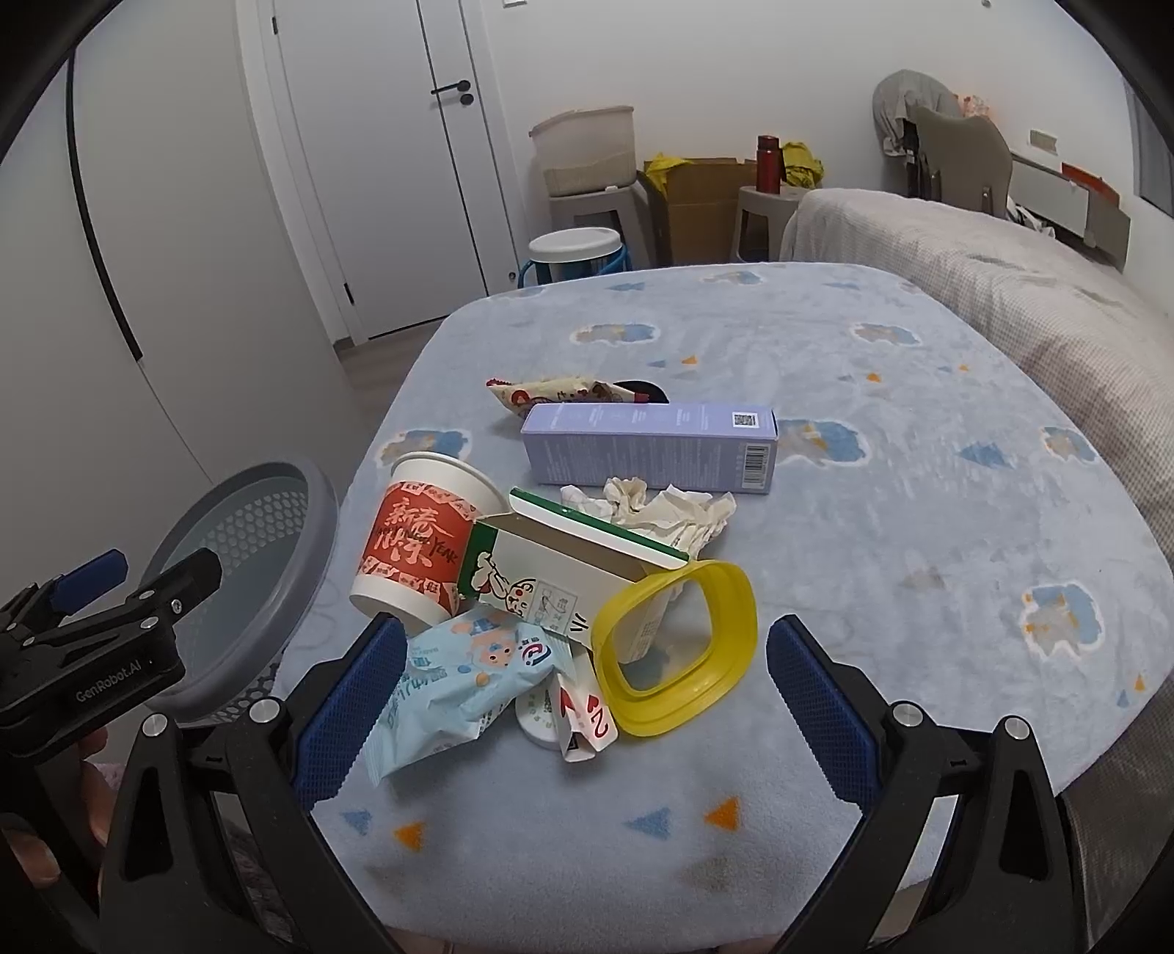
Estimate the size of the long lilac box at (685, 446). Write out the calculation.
Physical size ≈ 15.0 cm
Edge pixels: (523, 440), (776, 450)
Size in pixels = √((776 - 523)² + (450 - 440)²) = 253 px
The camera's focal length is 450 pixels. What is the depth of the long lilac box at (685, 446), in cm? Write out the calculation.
Distance from the camera = focal length × physical size / size in pixels = 450 × 15.0 / 253 = 26.7 cm
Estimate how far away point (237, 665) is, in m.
0.200
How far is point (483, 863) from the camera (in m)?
0.138
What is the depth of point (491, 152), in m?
1.355
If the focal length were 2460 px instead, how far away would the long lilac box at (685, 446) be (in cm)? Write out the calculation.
Distance from the camera = focal length × physical size / size in pixels = 2460 × 15.0 / 253 = 145.8 cm
